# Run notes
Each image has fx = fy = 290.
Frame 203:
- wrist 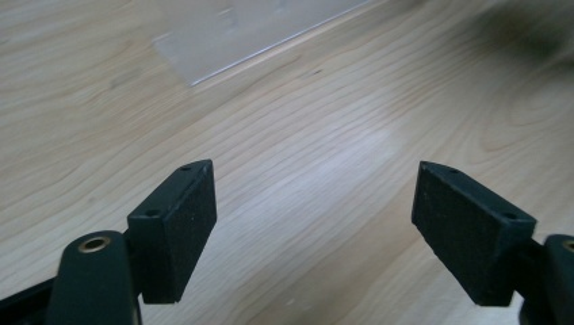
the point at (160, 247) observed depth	7 cm.
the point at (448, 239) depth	9 cm.
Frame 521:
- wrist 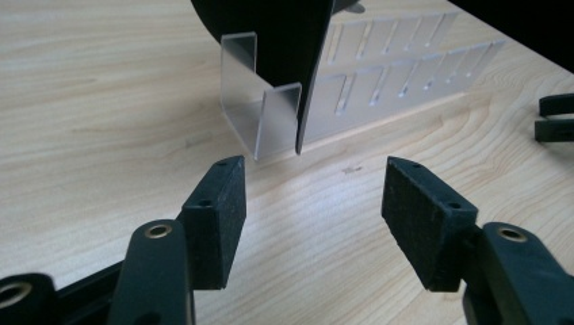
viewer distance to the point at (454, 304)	27 cm.
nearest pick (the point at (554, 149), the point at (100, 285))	The point at (100, 285).
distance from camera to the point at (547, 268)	6 cm.
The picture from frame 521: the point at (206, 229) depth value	8 cm.
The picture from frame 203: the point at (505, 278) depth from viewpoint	8 cm.
